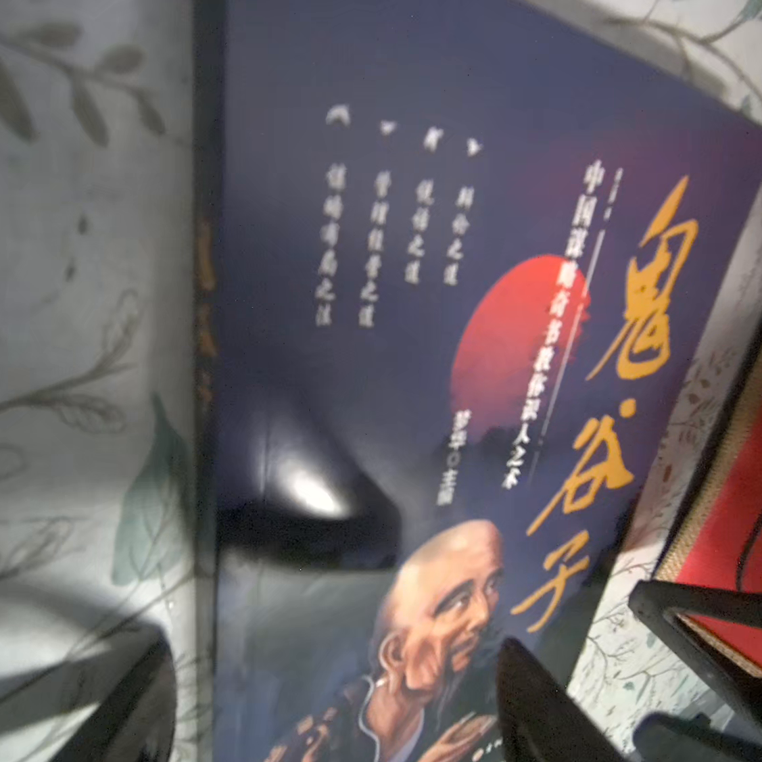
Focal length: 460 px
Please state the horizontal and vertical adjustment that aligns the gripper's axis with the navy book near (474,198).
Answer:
right 0.024 m, up 0.083 m
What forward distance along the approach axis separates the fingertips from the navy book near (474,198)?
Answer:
0.020 m
